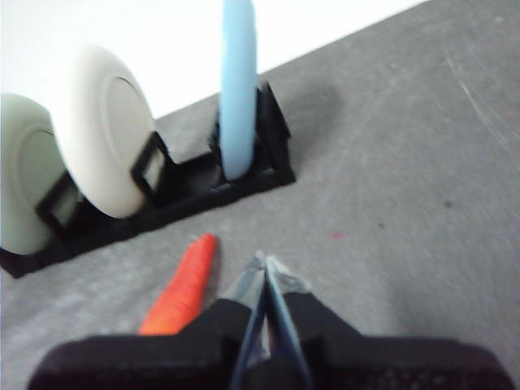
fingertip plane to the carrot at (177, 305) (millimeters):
118
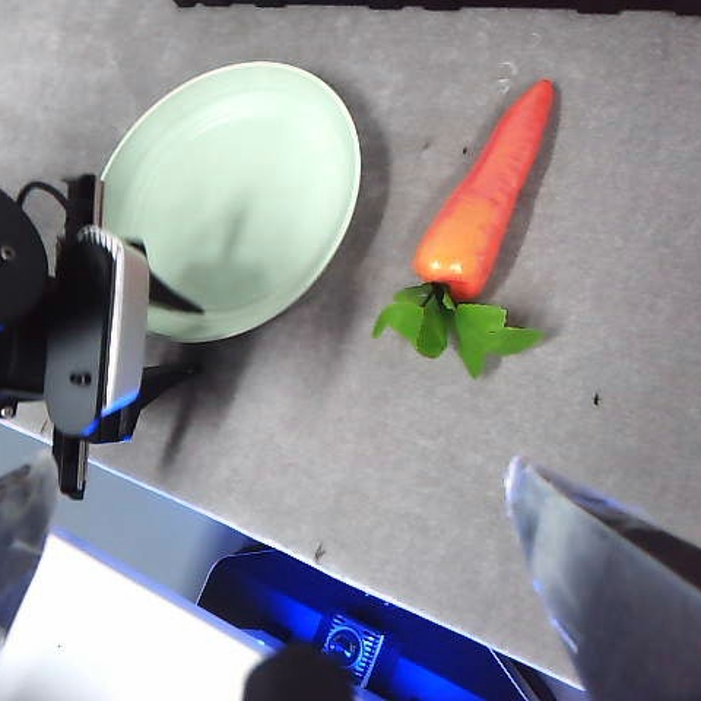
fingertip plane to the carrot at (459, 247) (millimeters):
221
